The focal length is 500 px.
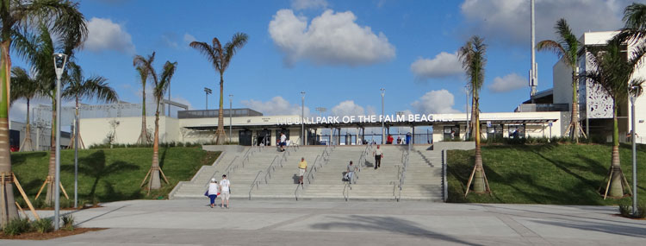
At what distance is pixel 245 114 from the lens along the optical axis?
53.7 m

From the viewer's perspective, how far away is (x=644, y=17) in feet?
55.4

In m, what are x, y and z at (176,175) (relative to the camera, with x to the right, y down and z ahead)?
(-8.47, 3.03, 28.77)

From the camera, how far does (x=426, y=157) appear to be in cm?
3019

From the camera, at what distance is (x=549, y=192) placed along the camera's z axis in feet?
74.5

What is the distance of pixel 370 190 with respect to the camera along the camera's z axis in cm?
2461

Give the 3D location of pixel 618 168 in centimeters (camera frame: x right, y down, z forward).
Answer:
(1293, 200, 2186)

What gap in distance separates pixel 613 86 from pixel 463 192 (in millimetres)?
7788

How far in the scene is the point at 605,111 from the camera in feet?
132

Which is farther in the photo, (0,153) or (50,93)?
(50,93)

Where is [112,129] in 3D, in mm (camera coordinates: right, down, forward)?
(-21588, 618, 51125)

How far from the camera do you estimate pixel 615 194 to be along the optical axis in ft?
71.5

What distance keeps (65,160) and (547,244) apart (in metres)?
29.6

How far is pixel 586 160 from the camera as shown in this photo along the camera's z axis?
26453 mm

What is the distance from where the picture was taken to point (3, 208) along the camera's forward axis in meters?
12.2

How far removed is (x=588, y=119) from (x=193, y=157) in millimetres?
32973

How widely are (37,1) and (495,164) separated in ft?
73.7

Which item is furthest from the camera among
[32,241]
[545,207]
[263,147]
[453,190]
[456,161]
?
[263,147]

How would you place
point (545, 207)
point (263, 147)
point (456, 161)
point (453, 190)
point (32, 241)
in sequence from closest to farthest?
point (32, 241), point (545, 207), point (453, 190), point (456, 161), point (263, 147)

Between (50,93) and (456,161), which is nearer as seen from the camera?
(50,93)

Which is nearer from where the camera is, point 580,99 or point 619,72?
point 619,72

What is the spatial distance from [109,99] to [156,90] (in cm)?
316

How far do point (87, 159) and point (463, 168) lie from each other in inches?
900
